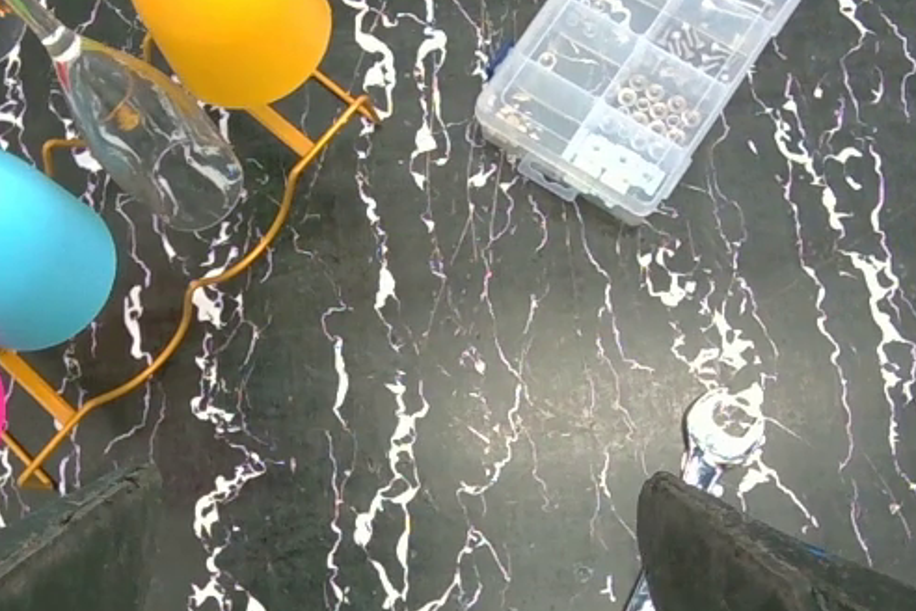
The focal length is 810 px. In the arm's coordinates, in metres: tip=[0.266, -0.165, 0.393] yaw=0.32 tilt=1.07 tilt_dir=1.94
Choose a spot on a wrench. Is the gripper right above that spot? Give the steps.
Wrench: at (721, 427)
Where the gripper would land: (453, 529)
Gap right in the image ≈ 0.172 m
Gap up in the image ≈ 0.063 m
Image right, in the arm's axes = (cos(yaw), sin(yaw)) = (cos(0.32), sin(0.32)) = (0.949, 0.315)
Image up, in the arm's axes = (-sin(yaw), cos(yaw)) = (-0.315, 0.949)
Move = gap right * image right + gap up * image up = 0.172 * (0.949, 0.315) + 0.063 * (-0.315, 0.949) = (0.143, 0.114) m
New position = tip + move = (0.266, -0.165) + (0.143, 0.114) = (0.409, -0.051) m
Length of the move = sqrt(0.143^2 + 0.114^2) = 0.183 m
Lined up (within 0.02 m)? 0.183 >= 0.02, so no
